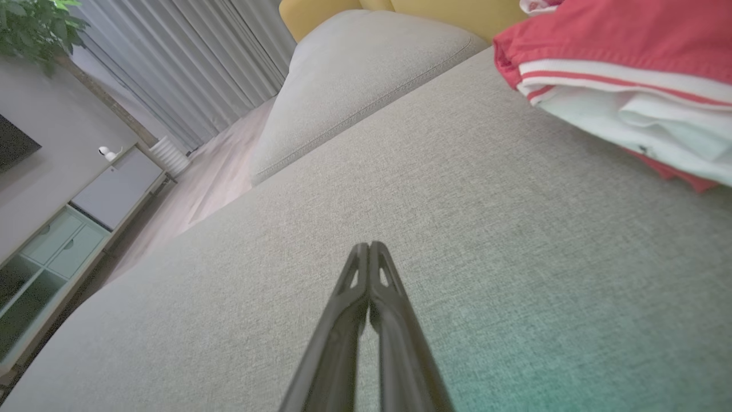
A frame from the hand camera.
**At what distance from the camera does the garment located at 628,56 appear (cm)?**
11.9 cm

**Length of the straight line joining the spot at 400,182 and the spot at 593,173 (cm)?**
11.7 cm

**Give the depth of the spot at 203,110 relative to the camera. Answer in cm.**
333.7 cm

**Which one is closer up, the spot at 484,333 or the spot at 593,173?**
the spot at 484,333

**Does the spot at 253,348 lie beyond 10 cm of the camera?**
yes

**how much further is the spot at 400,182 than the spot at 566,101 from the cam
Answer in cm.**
7.6 cm

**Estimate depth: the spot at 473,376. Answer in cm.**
11.5 cm

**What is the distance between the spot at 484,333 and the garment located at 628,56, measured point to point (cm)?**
13.8 cm

